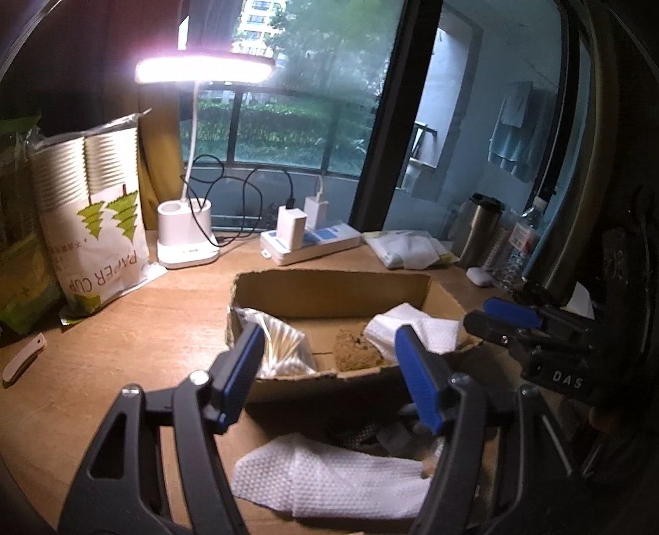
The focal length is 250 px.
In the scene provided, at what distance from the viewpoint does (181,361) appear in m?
0.214

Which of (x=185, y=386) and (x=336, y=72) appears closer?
(x=185, y=386)

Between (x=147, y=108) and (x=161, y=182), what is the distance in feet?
0.428

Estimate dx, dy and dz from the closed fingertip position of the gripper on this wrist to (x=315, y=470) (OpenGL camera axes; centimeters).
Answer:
(-0.8, -12.0, -1.3)

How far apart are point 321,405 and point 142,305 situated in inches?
9.61

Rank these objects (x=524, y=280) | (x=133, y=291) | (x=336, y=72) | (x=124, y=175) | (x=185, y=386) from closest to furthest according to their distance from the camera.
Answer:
(x=185, y=386) < (x=124, y=175) < (x=133, y=291) < (x=336, y=72) < (x=524, y=280)

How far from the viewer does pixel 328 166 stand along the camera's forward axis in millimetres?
563

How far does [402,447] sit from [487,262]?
1.638ft

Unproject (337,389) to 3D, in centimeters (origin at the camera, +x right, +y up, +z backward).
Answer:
(0.9, -10.8, -20.1)

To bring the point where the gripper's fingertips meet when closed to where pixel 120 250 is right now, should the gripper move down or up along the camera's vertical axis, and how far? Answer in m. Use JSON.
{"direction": "up", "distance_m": 0.052}

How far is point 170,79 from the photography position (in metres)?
0.167

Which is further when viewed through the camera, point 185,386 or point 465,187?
point 465,187

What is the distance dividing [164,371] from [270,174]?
1.467ft

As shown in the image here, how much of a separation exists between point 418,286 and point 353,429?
0.213 meters

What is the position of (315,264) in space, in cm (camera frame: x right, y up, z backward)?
(-1.8, 0.1, -42.1)

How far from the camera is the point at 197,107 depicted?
0.253 meters

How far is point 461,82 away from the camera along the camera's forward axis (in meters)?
1.549

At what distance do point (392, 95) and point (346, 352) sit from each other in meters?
0.526

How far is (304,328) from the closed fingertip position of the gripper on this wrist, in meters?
0.167

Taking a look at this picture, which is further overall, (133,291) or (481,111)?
(481,111)

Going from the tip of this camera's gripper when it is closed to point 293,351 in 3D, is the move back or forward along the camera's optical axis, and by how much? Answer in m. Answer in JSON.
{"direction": "forward", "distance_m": 0.078}

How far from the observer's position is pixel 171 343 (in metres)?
0.227

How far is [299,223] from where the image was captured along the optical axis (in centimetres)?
37.3

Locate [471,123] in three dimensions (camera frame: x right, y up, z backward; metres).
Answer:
(1.309, 1.279, -1.736)

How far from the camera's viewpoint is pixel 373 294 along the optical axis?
0.316m

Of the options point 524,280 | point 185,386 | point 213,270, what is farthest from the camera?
point 524,280

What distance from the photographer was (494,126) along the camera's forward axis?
1.417 meters
